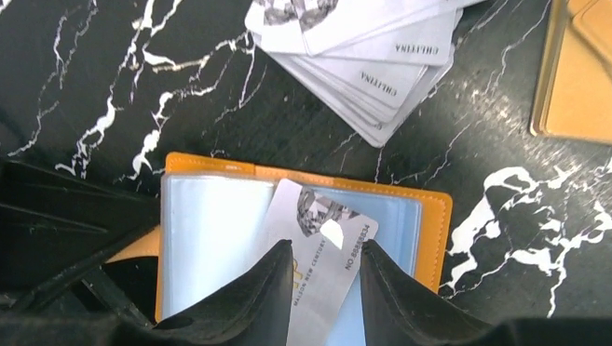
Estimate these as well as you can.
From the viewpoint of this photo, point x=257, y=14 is 19.6 cm away.
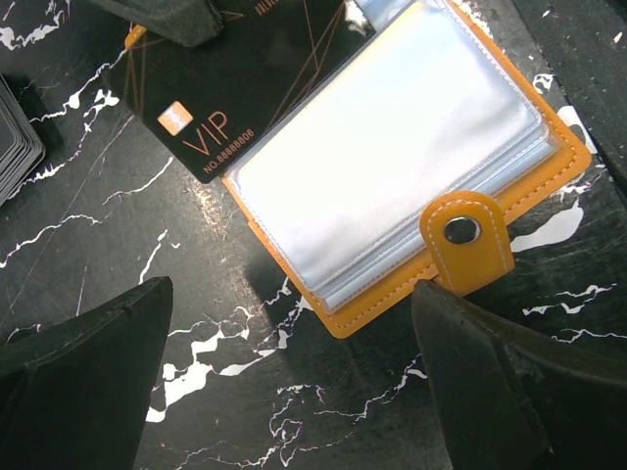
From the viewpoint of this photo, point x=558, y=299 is 14.1 cm away.
